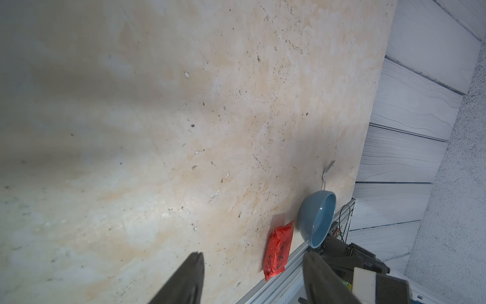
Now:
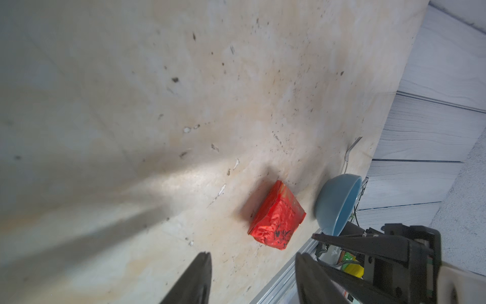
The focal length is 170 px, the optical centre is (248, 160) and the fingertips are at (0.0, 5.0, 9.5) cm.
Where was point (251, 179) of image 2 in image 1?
[238, 187]
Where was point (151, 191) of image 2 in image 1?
[174, 187]
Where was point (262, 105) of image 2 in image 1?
[244, 137]
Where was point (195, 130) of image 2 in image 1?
[201, 152]
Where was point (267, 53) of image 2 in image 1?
[246, 107]
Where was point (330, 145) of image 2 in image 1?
[305, 166]
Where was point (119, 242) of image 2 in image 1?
[154, 217]
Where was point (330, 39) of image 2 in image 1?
[293, 94]
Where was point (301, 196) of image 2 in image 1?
[282, 207]
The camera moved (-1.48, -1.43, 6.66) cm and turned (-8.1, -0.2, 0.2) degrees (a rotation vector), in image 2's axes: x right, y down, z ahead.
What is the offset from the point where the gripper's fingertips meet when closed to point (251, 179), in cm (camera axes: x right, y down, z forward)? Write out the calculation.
Same point in image 1: (238, 187)
Lens distortion: small, but non-square pixels can throw off triangulation
Depth ~ 15.1 cm
Right of the camera = (x - centre x) * depth / focal length = (251 - 248) * 15.1 / 170 = 0.3 cm
Down from the camera = (y - centre y) * depth / focal length = (179 - 160) * 15.1 / 170 = 1.7 cm
Offset = (right, down, depth) - fingertips = (0.3, 1.7, 15.1) - (0.0, 5.0, 9.5) = (0.3, -3.3, 5.6) cm
Would the fingertips close on that exact spot? no
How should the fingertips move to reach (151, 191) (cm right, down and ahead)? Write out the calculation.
Same point in image 1: (174, 187)
Lens distortion: small
Corrected for the turn = (174, 187) rotated by (8.1, 0.2, -0.2) degrees = (176, 163)
Shift in y = 163 - 191 = -28 px
Pixels from centre = 163 - 160 = 3 px
Depth = (focal length * move down - pixels from centre * move ahead) / shift = (170 * (-1.43) - 3 * 6.66) / (-28) = (-243.1 - 19.98) / (-28) = -263.08 / (-28) = 9.4 cm
Right of the camera = (x - centre x) * depth / focal length = (151 - 248) * 9.4 / 170 = -5.4 cm
Down from the camera = (y - centre y) * depth / focal length = (191 - 160) * 9.4 / 170 = 1.7 cm
Offset = (right, down, depth) - fingertips = (-5.4, 1.7, 9.4) - (0.0, 5.0, 9.5) = (-5.4, -3.3, -0.1) cm
Would the fingertips close on that exact spot? no
